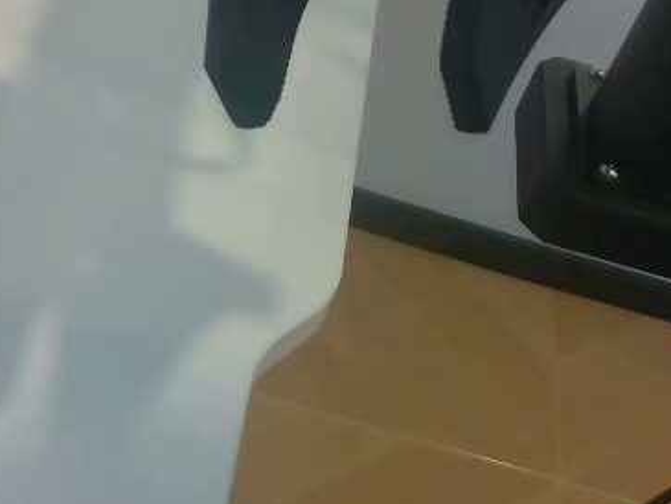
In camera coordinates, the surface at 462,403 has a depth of 1.52 m.
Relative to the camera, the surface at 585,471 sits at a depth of 1.51 m.
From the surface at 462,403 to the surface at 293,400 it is 0.24 m.
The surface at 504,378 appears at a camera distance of 1.57 m.
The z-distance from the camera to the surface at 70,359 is 0.31 m.
